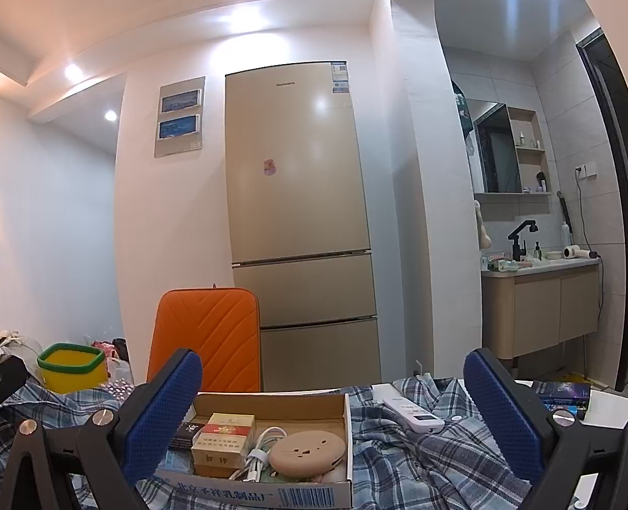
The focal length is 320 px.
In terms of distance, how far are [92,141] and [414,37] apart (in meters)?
3.268

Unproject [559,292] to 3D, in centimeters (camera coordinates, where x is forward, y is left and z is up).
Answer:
(118.2, -118.4, -18.2)

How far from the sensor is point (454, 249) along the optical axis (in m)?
1.216

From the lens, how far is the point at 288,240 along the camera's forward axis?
3.774 ft

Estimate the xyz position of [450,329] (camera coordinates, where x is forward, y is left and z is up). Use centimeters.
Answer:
(121.5, -57.2, -31.5)

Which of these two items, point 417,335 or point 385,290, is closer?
point 417,335

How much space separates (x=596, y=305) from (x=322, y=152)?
1.645 metres

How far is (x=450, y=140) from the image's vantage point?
4.008 ft

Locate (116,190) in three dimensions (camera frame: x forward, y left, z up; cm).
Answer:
(168.4, 125.2, 40.9)

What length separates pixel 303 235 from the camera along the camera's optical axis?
115.0cm

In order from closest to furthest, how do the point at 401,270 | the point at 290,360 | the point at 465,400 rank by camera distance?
the point at 465,400, the point at 290,360, the point at 401,270

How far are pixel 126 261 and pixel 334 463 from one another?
1845 millimetres

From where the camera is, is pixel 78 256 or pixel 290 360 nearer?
pixel 290 360

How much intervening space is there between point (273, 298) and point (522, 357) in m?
1.594

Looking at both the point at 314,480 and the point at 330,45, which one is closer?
the point at 314,480

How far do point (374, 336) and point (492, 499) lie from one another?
982 mm

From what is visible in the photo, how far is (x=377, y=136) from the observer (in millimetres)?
1674

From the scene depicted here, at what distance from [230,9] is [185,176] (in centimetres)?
108.1

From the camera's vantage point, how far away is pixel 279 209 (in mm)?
1152

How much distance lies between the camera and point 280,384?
1.145 m

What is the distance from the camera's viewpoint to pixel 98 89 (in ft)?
5.930

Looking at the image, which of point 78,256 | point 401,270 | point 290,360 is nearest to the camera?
point 290,360

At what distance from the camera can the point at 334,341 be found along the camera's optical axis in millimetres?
1142
